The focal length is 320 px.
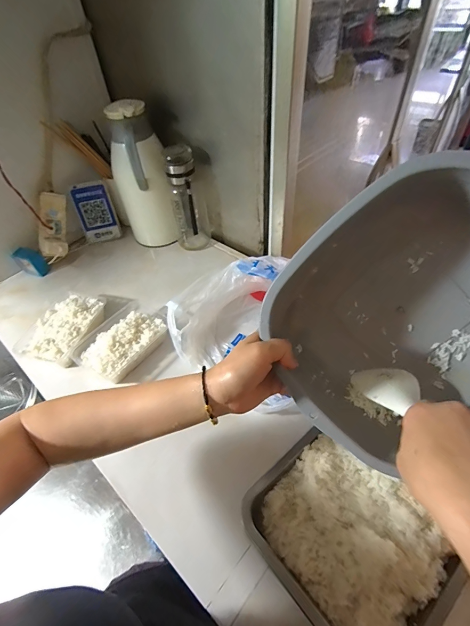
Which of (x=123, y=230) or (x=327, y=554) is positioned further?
(x=123, y=230)

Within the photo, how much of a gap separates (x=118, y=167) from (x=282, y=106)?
370 millimetres

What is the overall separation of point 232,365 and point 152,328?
1.083 ft

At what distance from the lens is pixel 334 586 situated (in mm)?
341

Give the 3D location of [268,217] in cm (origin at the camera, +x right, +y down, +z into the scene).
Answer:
(7.2, -20.4, 67.6)

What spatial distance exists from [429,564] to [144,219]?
0.78 metres

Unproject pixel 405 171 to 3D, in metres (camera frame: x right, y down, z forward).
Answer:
(0.138, -0.114, 0.256)

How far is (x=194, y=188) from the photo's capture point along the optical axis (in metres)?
0.74

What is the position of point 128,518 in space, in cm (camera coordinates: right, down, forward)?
(-21.5, 41.4, 63.8)

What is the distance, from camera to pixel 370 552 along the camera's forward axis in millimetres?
327

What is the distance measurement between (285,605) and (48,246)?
0.78m

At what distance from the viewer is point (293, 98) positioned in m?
0.51

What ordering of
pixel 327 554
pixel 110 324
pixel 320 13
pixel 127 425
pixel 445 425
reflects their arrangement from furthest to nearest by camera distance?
1. pixel 110 324
2. pixel 320 13
3. pixel 327 554
4. pixel 127 425
5. pixel 445 425

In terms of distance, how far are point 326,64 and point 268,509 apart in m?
0.69

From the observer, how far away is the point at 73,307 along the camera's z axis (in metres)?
0.63

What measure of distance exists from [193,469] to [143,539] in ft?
0.89

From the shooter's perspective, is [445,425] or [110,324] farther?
[110,324]

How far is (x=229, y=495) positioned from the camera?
1.495 ft

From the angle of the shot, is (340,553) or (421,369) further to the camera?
(421,369)

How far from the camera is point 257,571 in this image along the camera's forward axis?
1.247 feet

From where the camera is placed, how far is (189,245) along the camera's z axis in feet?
2.65

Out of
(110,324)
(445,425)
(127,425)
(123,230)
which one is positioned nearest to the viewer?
(445,425)

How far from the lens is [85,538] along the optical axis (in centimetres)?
62.7
